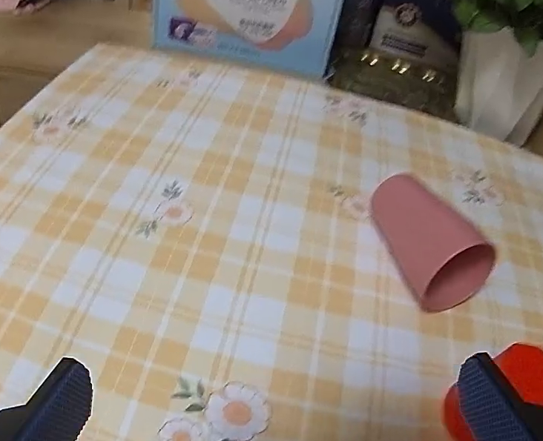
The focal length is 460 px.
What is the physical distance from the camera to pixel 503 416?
84mm

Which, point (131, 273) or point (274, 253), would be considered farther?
point (274, 253)

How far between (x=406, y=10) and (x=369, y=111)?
31.2 cm

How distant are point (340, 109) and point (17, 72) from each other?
49.7cm

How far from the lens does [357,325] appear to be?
32.5 cm

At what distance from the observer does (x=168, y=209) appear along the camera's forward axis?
37.6cm

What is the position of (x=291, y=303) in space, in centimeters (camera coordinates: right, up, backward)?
(1.4, -6.0, -32.9)

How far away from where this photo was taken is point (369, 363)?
0.302 m

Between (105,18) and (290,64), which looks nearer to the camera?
(290,64)

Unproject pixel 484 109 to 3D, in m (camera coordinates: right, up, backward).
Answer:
(0.300, 0.157, -0.581)

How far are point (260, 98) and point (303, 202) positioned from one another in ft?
0.602

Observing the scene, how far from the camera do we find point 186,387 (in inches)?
10.61

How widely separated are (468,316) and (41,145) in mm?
425

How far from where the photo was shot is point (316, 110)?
532 millimetres

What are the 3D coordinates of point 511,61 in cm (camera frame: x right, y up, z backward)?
(30.7, 20.5, -50.4)

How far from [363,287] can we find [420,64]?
57.7 centimetres

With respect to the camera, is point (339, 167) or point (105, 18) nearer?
point (339, 167)

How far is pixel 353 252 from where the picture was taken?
0.377m

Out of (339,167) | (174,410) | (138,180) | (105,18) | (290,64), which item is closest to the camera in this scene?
(174,410)

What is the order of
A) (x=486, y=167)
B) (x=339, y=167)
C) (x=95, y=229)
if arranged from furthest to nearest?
(x=486, y=167), (x=339, y=167), (x=95, y=229)

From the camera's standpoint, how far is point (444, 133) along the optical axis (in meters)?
0.557

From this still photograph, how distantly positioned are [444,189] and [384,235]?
0.460 ft

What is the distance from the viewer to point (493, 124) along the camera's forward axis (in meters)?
0.589
